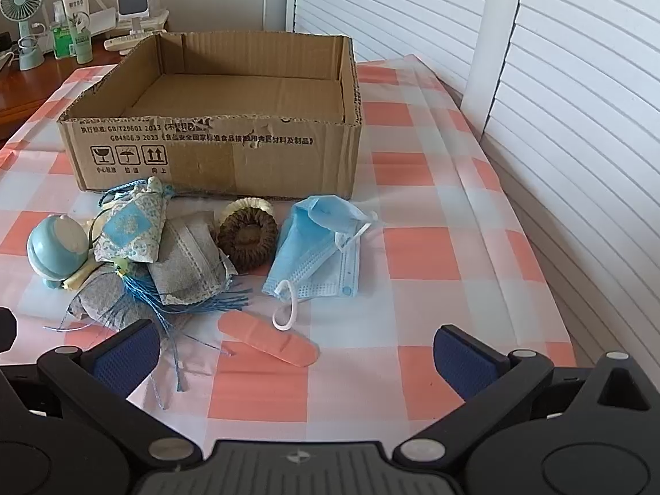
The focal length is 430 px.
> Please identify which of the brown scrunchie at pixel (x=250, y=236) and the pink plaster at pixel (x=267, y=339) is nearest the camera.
It looks like the pink plaster is nearer.
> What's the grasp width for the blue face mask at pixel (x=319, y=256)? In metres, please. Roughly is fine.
About 0.06 m across.
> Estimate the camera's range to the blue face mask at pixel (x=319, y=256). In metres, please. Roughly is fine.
It's about 0.30 m away.
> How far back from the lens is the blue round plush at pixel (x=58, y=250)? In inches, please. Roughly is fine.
Somewhere near 10 in.
